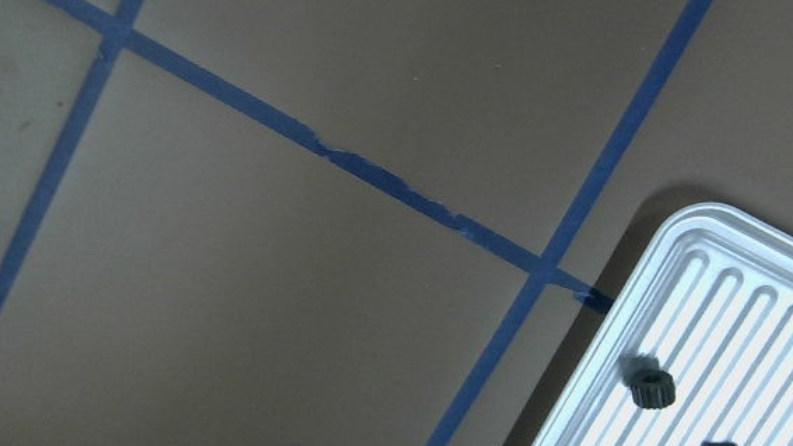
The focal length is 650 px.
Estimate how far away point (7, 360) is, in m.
0.345
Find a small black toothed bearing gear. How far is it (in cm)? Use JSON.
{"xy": [651, 386], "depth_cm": 31.8}
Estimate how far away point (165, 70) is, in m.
0.316
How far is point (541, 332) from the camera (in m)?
0.333
